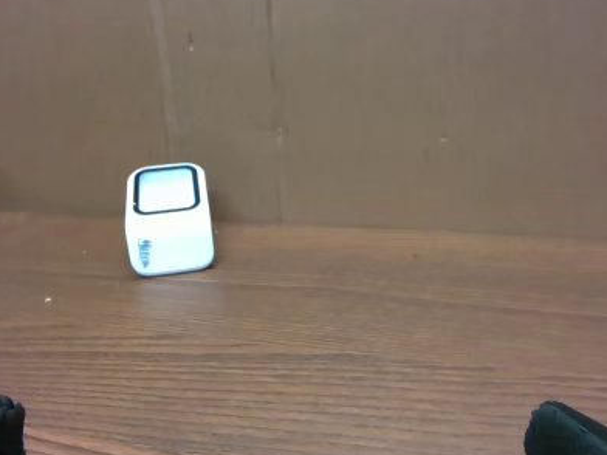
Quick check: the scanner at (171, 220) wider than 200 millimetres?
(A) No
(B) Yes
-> A
